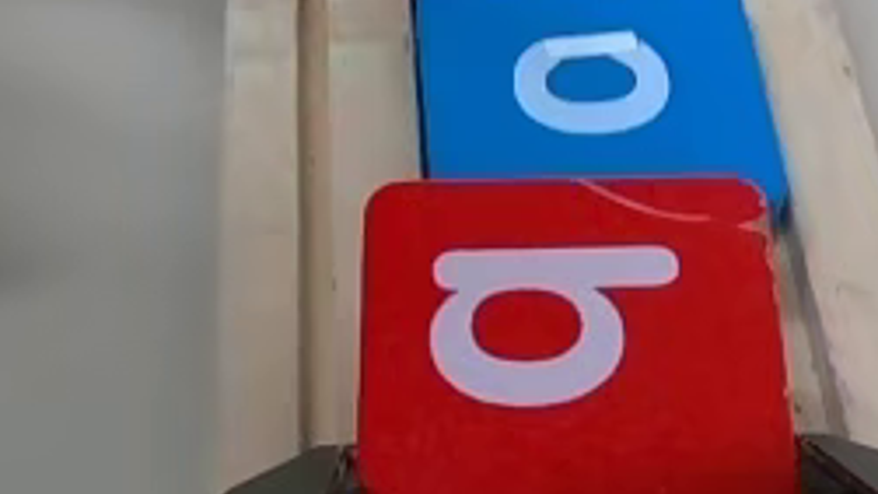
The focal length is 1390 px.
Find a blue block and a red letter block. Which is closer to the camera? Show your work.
Blue block: pixel (564, 68), depth: about 12.9 cm
Red letter block: pixel (571, 373), depth: about 10.0 cm
Depths: 10.0 < 12.9
Closer to the camera: red letter block
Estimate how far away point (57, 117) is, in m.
0.144
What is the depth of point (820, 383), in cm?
12.2
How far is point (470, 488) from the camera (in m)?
0.096
